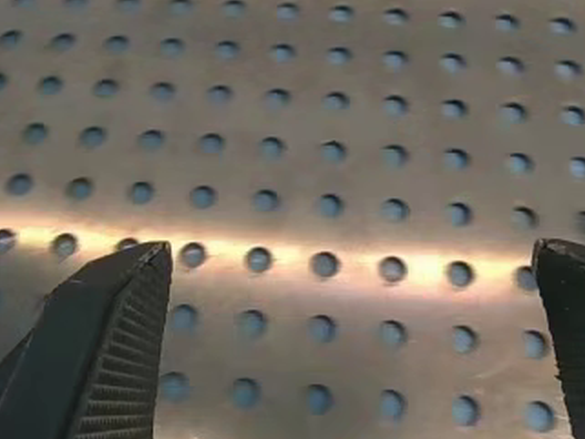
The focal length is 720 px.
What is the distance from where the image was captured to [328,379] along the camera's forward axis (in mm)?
175

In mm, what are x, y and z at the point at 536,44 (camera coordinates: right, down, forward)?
(76, -55, 225)

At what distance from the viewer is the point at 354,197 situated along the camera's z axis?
0.20 m

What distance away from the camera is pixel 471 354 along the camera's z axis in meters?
0.18

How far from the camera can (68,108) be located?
0.20m

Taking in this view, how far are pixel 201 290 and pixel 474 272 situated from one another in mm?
71

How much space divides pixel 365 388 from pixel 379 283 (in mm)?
27

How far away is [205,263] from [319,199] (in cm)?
3.6

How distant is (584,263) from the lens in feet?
0.31

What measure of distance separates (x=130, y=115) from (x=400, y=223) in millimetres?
83

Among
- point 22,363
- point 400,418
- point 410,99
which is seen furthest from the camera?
point 410,99

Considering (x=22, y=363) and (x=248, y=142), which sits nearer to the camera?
(x=22, y=363)

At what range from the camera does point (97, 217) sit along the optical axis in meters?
0.19

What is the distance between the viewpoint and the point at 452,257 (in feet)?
0.62

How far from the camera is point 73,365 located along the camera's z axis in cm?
7.0

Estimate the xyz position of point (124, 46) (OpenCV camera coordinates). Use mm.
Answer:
(-52, -54, 220)

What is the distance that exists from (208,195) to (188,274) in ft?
0.08

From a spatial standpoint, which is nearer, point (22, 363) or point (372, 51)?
point (22, 363)

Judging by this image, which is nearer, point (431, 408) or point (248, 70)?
point (431, 408)

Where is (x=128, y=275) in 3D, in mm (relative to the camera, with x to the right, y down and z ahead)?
(-19, 7, 85)

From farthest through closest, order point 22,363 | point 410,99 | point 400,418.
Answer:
point 410,99 > point 400,418 > point 22,363

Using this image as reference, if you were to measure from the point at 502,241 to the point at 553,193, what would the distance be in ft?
0.07

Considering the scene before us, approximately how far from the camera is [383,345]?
17.9 centimetres
